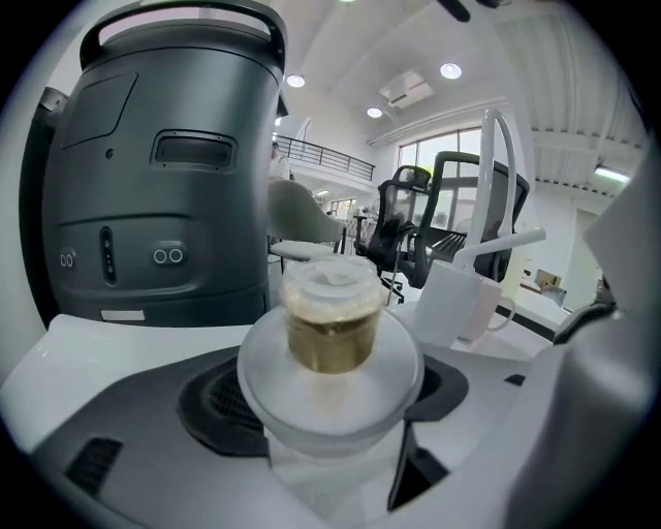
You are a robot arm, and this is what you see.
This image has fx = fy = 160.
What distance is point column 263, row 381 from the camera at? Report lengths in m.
approx. 0.062 metres
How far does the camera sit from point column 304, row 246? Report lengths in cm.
approx. 75.6 centimetres
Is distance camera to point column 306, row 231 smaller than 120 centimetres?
yes
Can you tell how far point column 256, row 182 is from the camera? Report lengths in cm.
approx. 24.1 centimetres
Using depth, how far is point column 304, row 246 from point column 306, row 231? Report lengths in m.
approx. 0.099 metres
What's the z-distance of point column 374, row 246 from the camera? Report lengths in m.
approx. 1.171 metres
